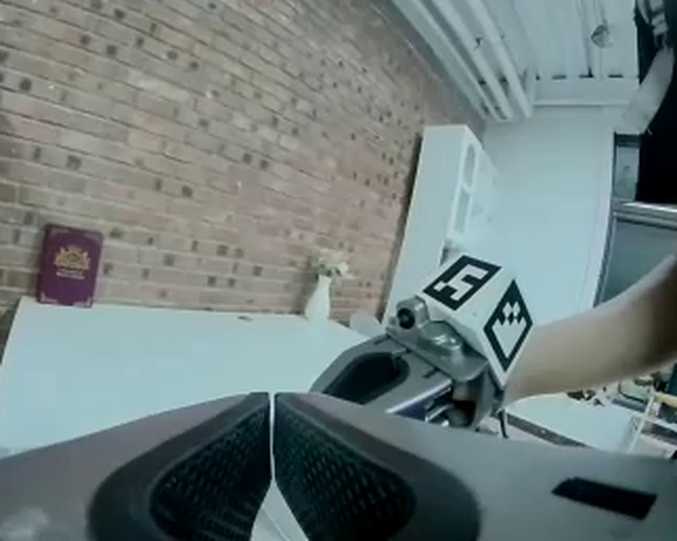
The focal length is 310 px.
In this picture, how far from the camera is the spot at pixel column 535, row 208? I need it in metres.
2.466 m
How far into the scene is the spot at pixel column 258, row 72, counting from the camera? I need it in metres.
0.966 m
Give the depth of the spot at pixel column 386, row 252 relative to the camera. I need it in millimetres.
1833 mm
